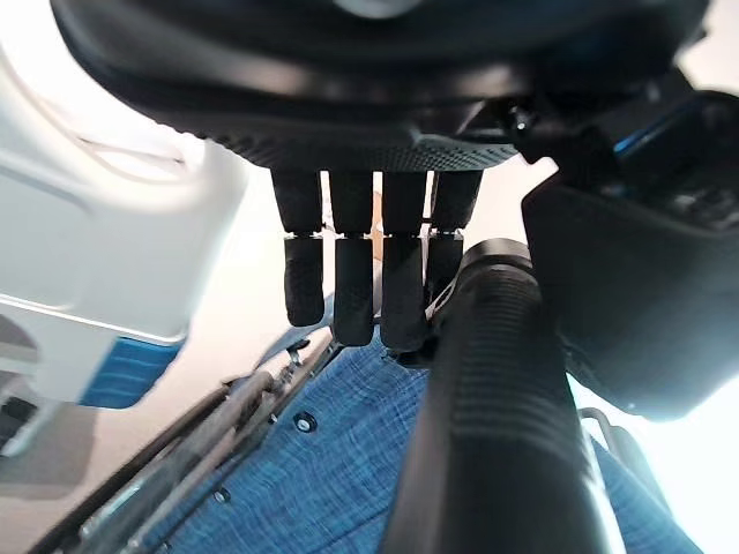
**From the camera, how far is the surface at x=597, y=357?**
7.1 cm

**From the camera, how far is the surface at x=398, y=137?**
6.5 cm

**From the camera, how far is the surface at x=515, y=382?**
6.1 cm

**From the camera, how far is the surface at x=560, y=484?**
4.7 cm

